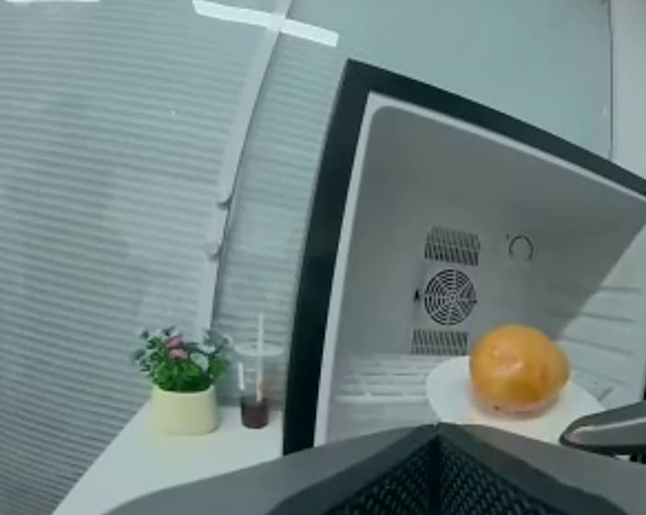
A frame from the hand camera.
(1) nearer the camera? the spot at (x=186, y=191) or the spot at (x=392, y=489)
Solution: the spot at (x=392, y=489)
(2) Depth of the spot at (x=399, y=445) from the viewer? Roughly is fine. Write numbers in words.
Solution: nine centimetres
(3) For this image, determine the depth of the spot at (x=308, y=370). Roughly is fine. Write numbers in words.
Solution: twenty-two centimetres
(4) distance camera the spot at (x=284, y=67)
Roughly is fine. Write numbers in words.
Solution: seventy-one centimetres
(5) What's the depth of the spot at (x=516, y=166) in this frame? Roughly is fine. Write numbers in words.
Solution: twenty-seven centimetres
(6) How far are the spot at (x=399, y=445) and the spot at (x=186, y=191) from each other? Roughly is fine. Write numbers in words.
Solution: seventy centimetres
